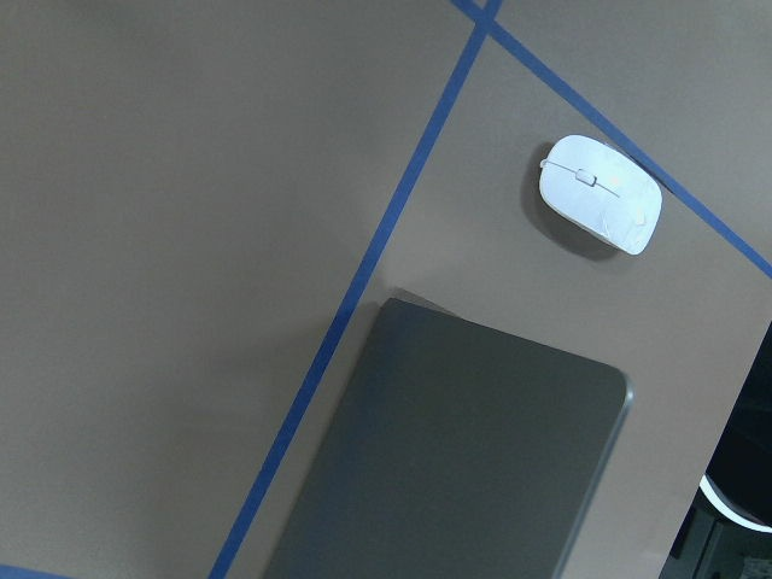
Query: Let's figure out how wide the white mouse located at (x=591, y=183) is. Measure in centimetres. Tell me briefly.
Result: It's about 5.9 centimetres across.
Query: How far into the scene is the white mouse located at (x=591, y=183), counting from the camera? Measure in centimetres. Tell me briefly.
Result: It's about 38.5 centimetres away.
